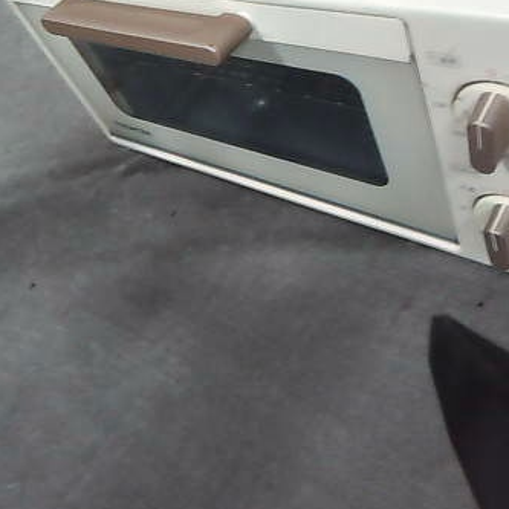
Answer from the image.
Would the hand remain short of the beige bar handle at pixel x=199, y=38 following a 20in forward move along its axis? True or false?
false
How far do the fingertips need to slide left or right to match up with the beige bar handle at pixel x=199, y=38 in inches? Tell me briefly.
Maybe 0.1in to the left.
